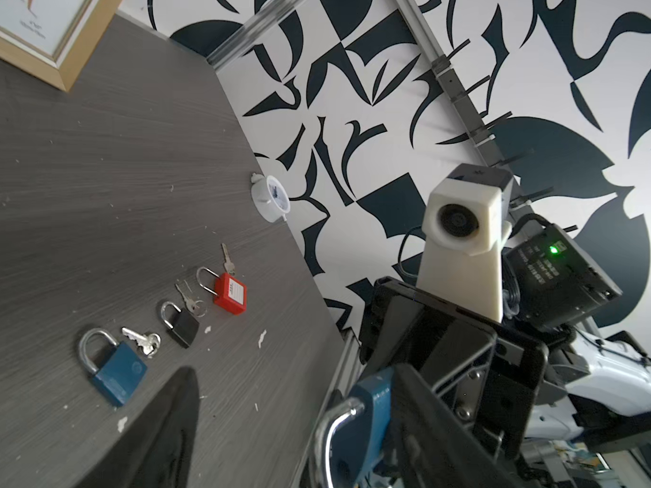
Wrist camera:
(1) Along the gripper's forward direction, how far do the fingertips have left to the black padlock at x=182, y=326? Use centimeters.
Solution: 20.1 cm.
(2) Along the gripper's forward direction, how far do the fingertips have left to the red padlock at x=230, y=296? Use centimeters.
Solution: 27.4 cm.
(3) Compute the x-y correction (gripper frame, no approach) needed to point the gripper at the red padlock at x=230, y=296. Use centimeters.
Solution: Aligning the claw with the red padlock at x=230, y=296 in gripper coordinates takes 7.8 cm to the left and 21.0 cm down.
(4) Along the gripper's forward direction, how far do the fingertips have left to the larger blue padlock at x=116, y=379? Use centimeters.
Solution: 11.9 cm.
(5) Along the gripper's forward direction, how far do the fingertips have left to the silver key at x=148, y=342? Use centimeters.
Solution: 16.8 cm.
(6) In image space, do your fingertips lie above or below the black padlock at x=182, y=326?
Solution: The fingertips appear below the black padlock at x=182, y=326 in the photo.
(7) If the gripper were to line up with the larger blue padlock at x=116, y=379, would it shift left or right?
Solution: My answer: left.
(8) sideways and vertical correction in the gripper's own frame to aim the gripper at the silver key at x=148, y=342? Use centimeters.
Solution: The sideways and vertical offset from the gripper's axis to the silver key at x=148, y=342 is 14.0 cm to the left and 17.1 cm down.
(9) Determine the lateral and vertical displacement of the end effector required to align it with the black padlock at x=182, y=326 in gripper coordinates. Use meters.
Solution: Shift 0.117 m to the left and 0.186 m down.
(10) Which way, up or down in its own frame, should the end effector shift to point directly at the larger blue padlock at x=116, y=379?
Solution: Move down.
